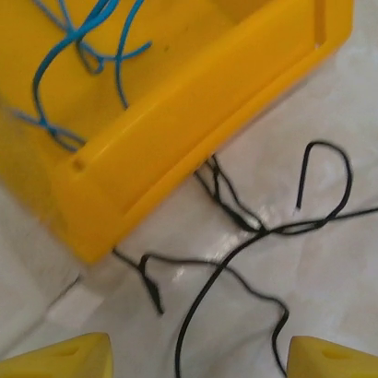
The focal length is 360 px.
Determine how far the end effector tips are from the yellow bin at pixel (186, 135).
0.058 metres
